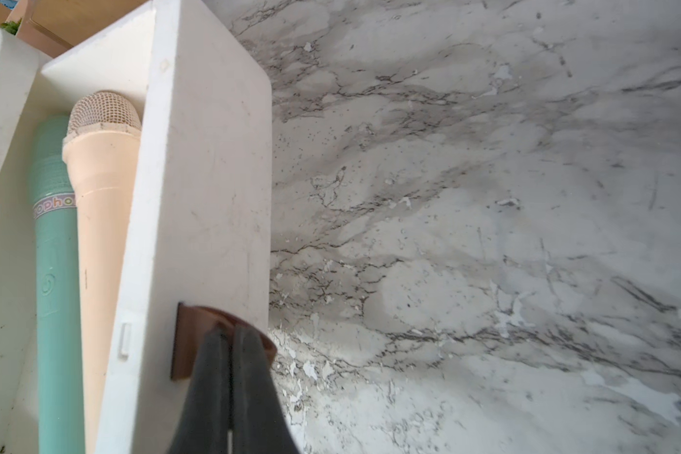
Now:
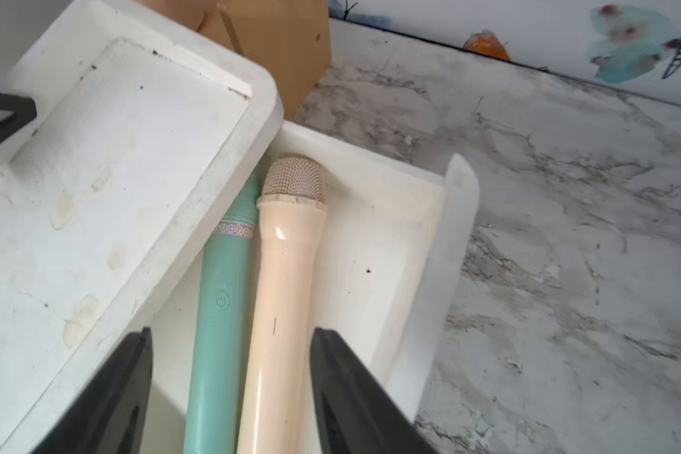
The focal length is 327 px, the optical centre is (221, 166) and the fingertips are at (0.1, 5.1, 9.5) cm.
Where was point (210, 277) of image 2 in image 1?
[37, 267]
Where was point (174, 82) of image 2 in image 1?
out of view
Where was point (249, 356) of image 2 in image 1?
[81, 327]
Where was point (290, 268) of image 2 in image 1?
[90, 206]
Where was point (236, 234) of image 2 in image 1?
[54, 208]
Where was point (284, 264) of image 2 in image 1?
[84, 206]
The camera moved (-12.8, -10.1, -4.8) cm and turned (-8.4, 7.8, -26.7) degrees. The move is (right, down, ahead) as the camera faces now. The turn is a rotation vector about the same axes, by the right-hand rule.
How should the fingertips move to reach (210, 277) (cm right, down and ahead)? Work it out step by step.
Match in image 1: (37, 267)
Lens distortion: small
With the camera's turn undone = (37, 267) rotated by (8.4, -7.8, 26.7) degrees = (-40, 115)
Disparity in x = -40 − 210 = -250 px
Pixels from centre = -40 − 221 = -261 px
Depth = (focal length × move right − pixels from centre × move ahead) ÷ disparity = (327 × (-12.8) − (-261) × (-4.8)) ÷ (-250) = (-4185.6 − 1252.8) ÷ (-250) = -5438.4 ÷ (-250) = 21.8 cm
Right of the camera ≈ -0.7 cm
Down from the camera ≈ 6.9 cm
From the fingertips = (right, down, depth) − fingertips = (-0.7, 6.9, 21.8) − (0.1, 5.1, 9.5) = (-0.8, 1.8, 12.3) cm
If I closed now, would that point be between the fingertips? no
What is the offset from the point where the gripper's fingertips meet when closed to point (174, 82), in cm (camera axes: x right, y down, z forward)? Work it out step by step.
Match in image 1: out of view, so can't triangulate
Estimated depth ≈ 23.5 cm
Right of the camera ≈ -3.3 cm
Down from the camera ≈ -5.7 cm
From the fingertips = (right, down, depth) − fingertips = (-3.3, -5.7, 23.5) − (0.1, 5.1, 9.5) = (-3.4, -10.8, 14.0) cm
If I closed now, would that point be between the fingertips? no
